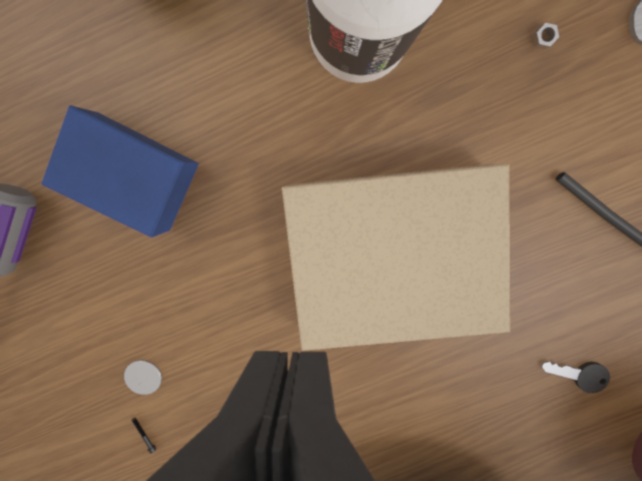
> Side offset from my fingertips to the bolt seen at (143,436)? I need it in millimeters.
104 mm to the left
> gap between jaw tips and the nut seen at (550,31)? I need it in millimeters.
Roughly 207 mm
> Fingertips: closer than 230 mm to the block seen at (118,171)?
Yes
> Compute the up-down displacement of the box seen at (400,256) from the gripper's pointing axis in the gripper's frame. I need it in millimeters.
16 mm up
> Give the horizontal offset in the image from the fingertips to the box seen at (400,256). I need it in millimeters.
44 mm to the right
